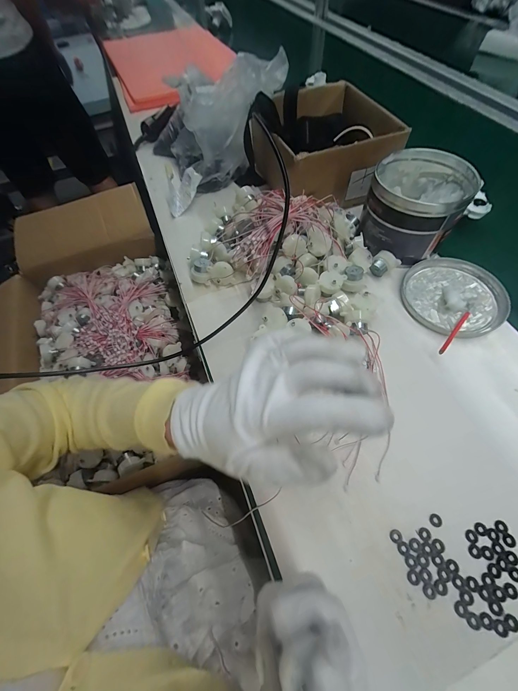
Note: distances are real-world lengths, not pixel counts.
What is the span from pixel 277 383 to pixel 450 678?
26.1cm

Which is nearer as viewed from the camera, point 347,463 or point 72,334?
point 347,463

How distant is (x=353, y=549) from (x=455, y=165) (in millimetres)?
465

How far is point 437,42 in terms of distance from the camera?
45.22 inches

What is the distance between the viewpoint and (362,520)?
258 mm

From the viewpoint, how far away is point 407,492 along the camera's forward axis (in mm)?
268

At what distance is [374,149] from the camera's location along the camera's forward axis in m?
0.41

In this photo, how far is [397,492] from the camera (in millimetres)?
267

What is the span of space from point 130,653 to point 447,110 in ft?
3.65

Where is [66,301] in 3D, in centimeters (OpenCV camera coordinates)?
(-36.1, -8.2, 51.1)

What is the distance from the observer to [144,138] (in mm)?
613

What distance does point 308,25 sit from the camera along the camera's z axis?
3.599 ft

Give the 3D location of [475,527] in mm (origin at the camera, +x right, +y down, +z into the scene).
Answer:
(199, 167, 251)

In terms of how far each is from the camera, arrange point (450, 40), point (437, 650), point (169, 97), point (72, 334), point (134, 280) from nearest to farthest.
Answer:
1. point (437, 650)
2. point (72, 334)
3. point (134, 280)
4. point (169, 97)
5. point (450, 40)

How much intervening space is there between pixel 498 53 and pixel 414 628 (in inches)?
54.24

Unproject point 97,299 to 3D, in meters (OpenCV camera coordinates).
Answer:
(-0.309, -0.088, 0.524)

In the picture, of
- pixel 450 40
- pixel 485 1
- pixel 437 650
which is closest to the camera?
pixel 437 650

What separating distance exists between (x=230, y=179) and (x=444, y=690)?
682 millimetres

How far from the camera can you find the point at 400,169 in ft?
1.35

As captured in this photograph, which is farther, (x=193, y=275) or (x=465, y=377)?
(x=193, y=275)

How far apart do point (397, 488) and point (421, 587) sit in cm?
7.4

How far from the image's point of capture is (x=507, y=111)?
0.66m

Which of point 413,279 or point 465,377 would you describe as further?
point 413,279
